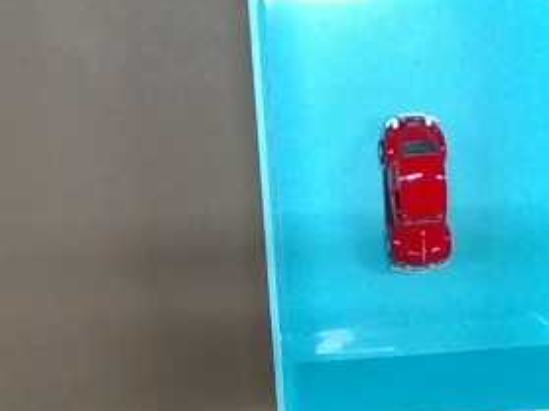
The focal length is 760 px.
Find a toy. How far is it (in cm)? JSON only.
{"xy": [416, 195], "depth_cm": 53.2}
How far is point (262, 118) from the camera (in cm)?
46.5
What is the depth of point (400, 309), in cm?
57.8
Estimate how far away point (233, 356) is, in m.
0.581
